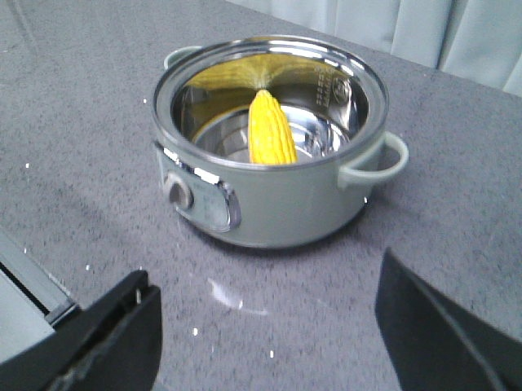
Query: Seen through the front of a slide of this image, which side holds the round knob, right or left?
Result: left
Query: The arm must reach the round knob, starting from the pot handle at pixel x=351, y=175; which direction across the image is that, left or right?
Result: left
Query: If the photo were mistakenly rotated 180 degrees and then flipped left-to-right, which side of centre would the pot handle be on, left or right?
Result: right
